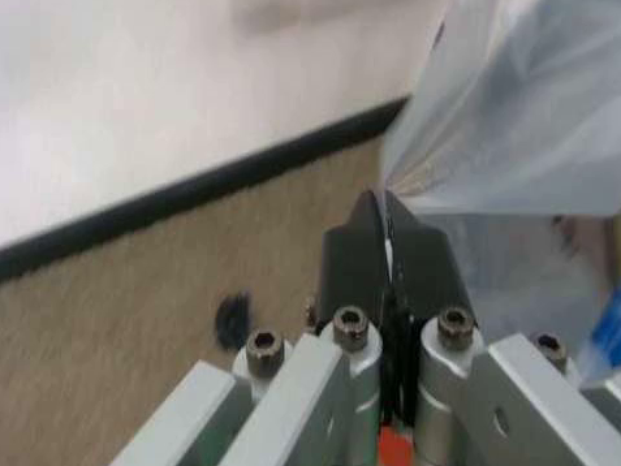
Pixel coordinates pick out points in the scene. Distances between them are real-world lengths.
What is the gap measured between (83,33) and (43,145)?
0.362ft

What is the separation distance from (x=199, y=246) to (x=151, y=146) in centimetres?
13.1

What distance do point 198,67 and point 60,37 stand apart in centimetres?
11.4

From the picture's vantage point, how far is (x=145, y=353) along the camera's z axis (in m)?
0.517

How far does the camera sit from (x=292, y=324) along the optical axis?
21.26 inches

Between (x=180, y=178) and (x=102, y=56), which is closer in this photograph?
(x=102, y=56)

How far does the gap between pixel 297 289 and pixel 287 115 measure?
0.550ft

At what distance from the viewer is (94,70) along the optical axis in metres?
0.368

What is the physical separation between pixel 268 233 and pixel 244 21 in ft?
0.852

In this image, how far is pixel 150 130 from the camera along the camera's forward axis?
1.459 feet

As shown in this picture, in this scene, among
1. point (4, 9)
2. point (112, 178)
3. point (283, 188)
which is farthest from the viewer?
point (283, 188)

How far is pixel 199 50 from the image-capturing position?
0.395 meters

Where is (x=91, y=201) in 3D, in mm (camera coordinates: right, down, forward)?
(-243, -27, 489)

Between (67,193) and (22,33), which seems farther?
(67,193)

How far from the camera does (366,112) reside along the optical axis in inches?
22.96

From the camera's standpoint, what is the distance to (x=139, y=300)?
536 millimetres

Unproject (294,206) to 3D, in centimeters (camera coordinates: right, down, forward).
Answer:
(-2.0, -2.8, 58.9)

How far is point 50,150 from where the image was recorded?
1.358ft

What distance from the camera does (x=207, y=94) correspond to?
439 mm

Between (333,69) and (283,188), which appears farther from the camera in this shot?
(283,188)

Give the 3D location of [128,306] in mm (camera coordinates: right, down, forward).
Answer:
(-220, 67, 532)

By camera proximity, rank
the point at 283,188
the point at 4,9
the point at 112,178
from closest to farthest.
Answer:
the point at 4,9, the point at 112,178, the point at 283,188
